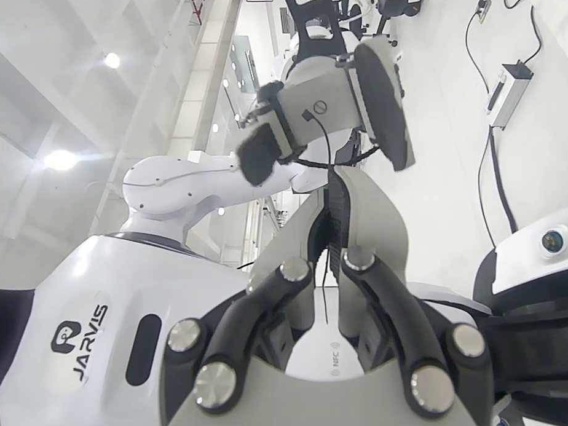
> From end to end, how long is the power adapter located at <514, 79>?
0.273 metres.
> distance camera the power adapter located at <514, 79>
1.153 metres.
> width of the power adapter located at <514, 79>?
0.124 metres.
